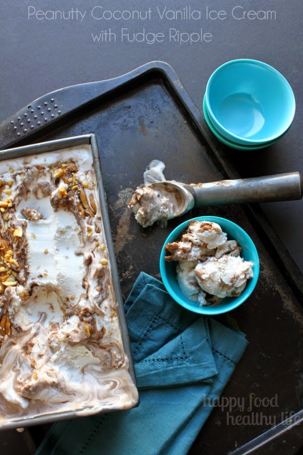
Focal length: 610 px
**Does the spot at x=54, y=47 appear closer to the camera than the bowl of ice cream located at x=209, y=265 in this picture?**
no

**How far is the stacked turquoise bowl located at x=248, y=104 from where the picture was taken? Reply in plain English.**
From the lens, the stacked turquoise bowl located at x=248, y=104 is about 28.9 inches away.

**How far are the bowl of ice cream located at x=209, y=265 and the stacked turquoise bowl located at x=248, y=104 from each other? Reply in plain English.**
The stacked turquoise bowl located at x=248, y=104 lies at a distance from the bowl of ice cream located at x=209, y=265 of about 8.3 inches.

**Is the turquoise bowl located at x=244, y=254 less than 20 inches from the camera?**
no

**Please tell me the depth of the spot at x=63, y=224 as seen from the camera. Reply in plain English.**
In camera coordinates, the spot at x=63, y=224 has a depth of 26.4 inches.

